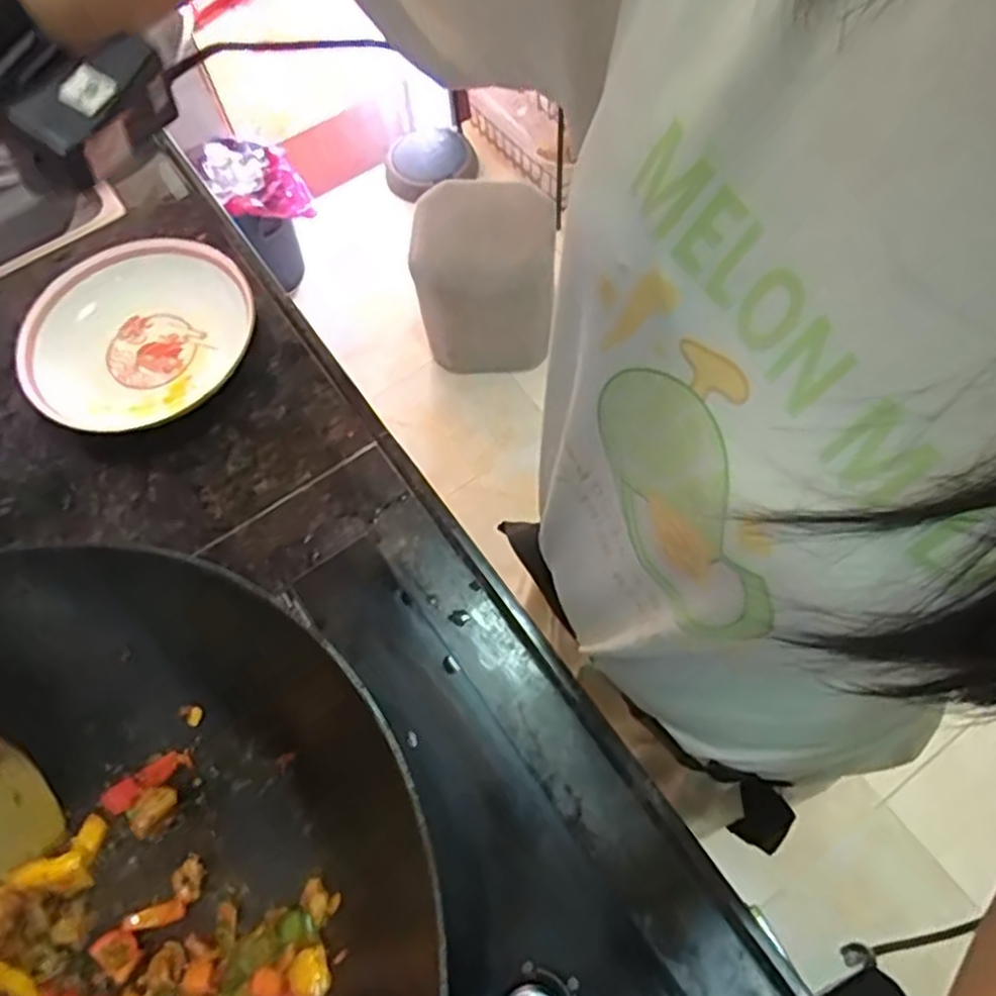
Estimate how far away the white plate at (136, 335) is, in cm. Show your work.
Endpoints: (16, 337), (252, 337)
True span ≈ 21.4 cm
Span in the image = 252 − 16 = 236 px
Focal length ≈ 740 px
Depth = focal length × true span ÷ span in the image = 740 × 21.4 ÷ 236 = 67.1 cm
